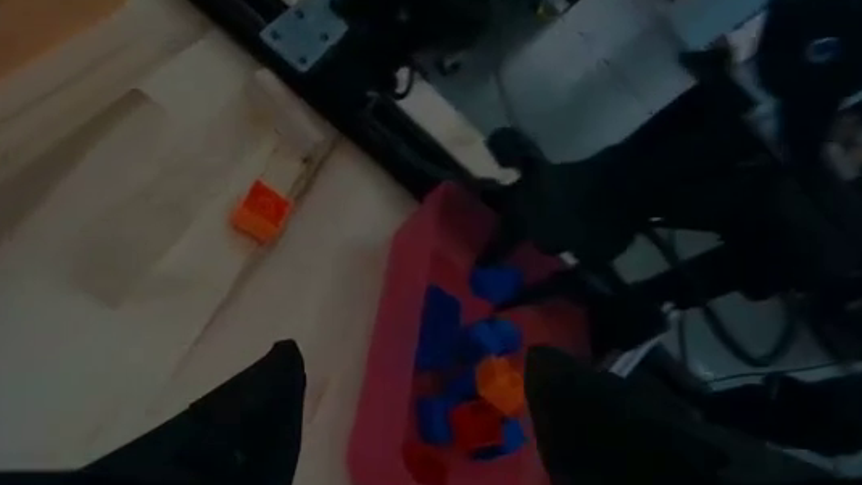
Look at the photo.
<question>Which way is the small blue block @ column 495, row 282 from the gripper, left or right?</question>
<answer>right</answer>
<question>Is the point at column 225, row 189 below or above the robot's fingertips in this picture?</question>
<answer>above</answer>
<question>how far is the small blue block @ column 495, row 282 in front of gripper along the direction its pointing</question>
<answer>~29 centimeters</answer>
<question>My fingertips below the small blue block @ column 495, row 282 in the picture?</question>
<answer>yes</answer>
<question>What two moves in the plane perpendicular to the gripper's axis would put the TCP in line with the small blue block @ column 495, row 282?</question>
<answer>right by 9 centimeters, down by 9 centimeters</answer>
